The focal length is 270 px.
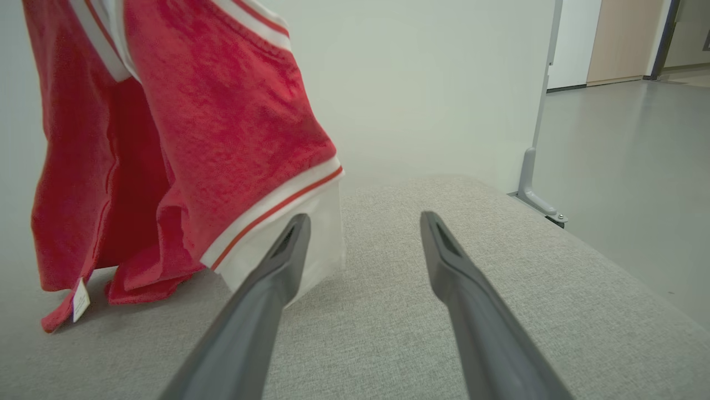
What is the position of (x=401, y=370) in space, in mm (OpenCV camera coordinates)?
(36, 130, 208)

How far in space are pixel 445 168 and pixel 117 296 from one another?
83.3cm

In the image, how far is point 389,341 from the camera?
0.750 feet

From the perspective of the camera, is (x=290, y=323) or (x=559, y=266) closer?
(x=290, y=323)

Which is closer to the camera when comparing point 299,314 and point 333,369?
point 333,369

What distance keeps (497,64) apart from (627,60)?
11.641ft

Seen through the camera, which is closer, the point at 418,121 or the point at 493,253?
the point at 493,253

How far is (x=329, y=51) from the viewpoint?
0.662 m

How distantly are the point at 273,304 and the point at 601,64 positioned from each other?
4144 mm

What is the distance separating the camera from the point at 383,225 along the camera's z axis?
377 millimetres

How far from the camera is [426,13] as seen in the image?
0.671 meters

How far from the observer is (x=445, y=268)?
0.083 m

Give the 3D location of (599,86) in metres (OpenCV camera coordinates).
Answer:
(2.891, -1.344, 3.125)

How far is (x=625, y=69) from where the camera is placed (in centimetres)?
292.9

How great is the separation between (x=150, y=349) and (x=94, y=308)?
0.115m

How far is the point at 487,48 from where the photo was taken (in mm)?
742

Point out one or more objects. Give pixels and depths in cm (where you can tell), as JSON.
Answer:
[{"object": "garment", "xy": [210, 128]}, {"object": "white wall panel", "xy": [421, 84], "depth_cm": 74.5}]

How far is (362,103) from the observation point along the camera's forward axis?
2.406ft
